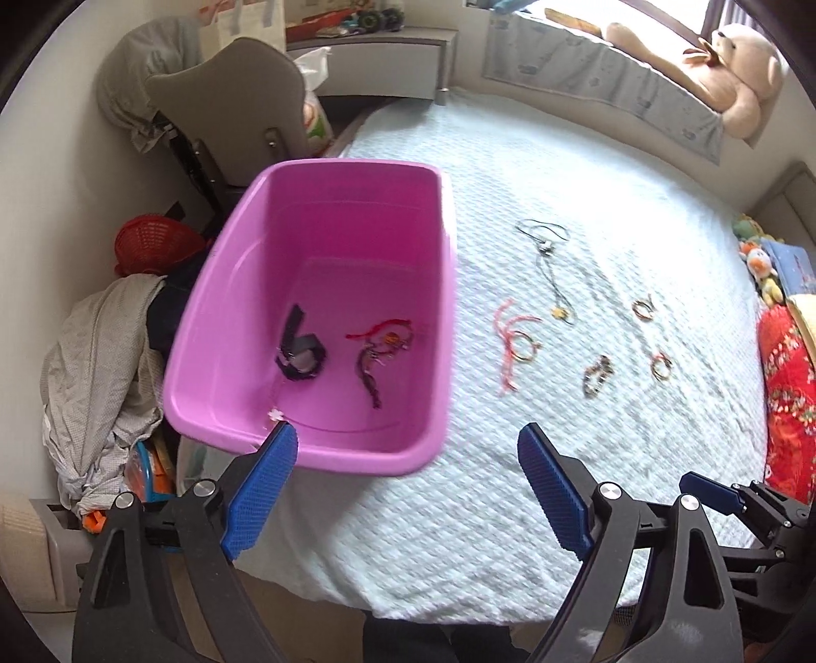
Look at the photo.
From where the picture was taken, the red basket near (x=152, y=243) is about 25.9 inches away.
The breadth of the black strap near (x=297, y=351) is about 2.3 inches.
